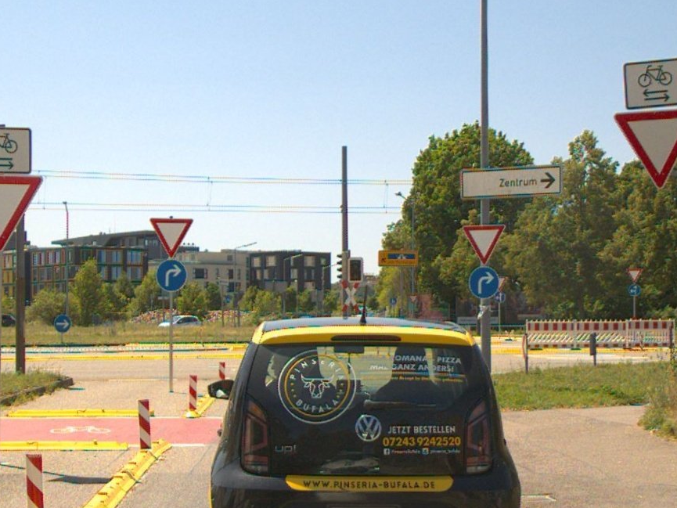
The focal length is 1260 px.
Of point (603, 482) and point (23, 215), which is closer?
point (603, 482)

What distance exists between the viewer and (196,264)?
2451cm

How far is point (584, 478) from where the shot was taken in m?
10.9

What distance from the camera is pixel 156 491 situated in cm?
1079

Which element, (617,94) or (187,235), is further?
(187,235)

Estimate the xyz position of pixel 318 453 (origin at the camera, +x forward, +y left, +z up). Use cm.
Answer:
(606, 10, -92)

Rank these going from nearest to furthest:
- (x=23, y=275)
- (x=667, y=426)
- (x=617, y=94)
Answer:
(x=617, y=94) → (x=667, y=426) → (x=23, y=275)

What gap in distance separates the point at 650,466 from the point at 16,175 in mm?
7991

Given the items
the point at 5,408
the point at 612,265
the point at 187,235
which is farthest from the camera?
the point at 612,265

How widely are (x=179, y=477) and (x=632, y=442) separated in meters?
5.07

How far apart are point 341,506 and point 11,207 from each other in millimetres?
7866

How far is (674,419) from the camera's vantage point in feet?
47.5

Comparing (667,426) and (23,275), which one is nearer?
(667,426)

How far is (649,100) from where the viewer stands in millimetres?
13016

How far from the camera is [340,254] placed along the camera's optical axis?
52.2 m

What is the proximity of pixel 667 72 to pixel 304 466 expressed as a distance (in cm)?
817

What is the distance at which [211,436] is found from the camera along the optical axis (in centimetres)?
1570

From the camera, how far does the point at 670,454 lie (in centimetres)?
1237

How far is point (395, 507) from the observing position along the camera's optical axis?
6012 millimetres

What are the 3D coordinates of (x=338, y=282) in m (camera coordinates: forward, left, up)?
(51.26, 0.01, -1.12)

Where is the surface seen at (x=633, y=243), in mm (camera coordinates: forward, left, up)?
(79561, -18400, 593)

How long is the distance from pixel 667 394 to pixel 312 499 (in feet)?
34.0

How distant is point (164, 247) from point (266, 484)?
18801 mm
